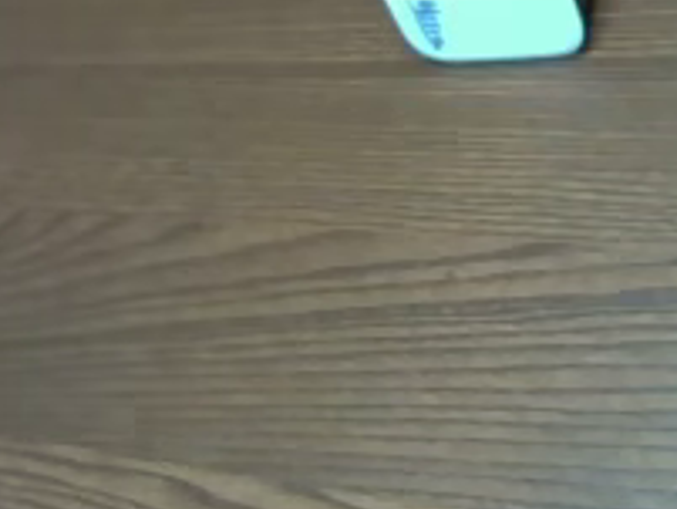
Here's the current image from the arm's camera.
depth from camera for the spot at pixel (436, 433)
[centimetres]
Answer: 45.6 centimetres
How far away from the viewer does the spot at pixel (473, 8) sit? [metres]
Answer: 0.494 metres
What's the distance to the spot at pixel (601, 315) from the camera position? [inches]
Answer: 17.4 inches
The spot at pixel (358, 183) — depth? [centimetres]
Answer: 53.3 centimetres
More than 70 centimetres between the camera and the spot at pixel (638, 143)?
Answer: no
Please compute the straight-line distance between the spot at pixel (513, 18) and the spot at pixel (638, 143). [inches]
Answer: 3.2 inches
